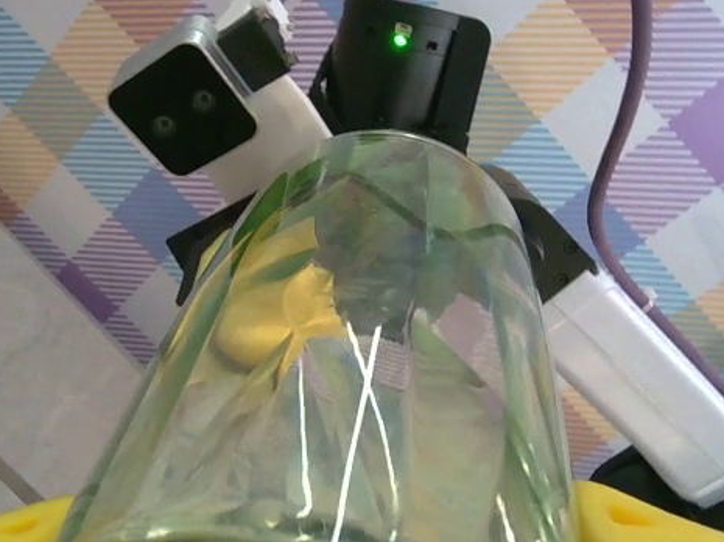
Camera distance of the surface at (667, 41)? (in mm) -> 632 millimetres.
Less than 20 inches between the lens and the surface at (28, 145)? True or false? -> False.
